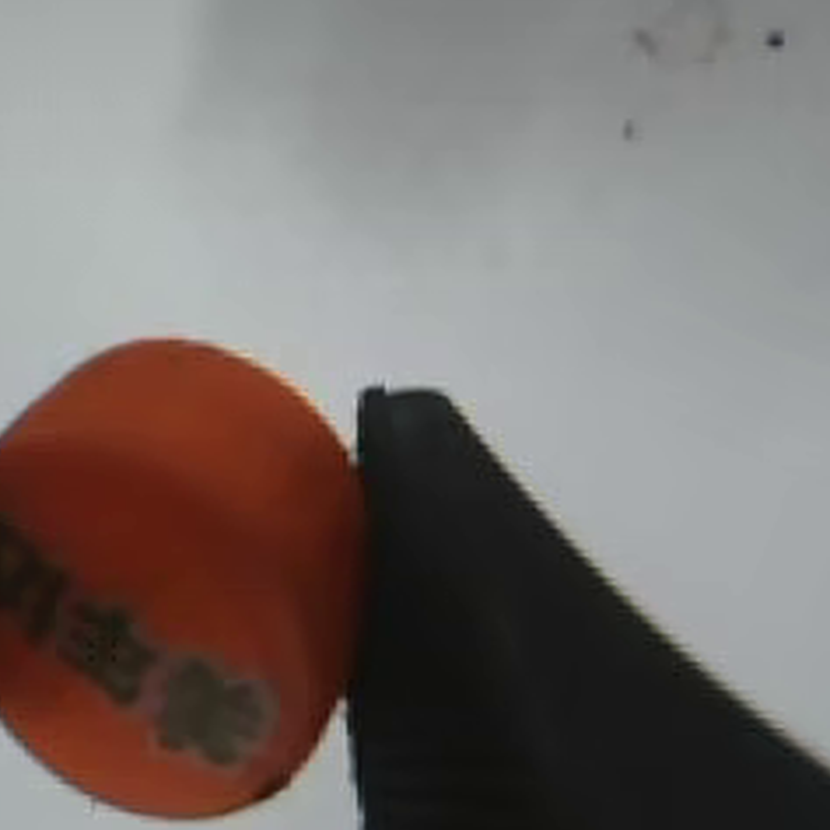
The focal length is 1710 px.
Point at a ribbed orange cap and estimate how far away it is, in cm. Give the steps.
Pixel: (155, 537)
Opposite edges: (155, 341), (155, 814)
Span in the image = 814 - 341 = 473 px
Actual span ≈ 2.9 cm
Distance = focal length × actual span / span in the image = 1710 × 2.9 / 473 = 10.5 cm
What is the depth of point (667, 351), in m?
0.148
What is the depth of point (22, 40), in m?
0.162
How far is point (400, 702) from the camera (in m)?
0.100
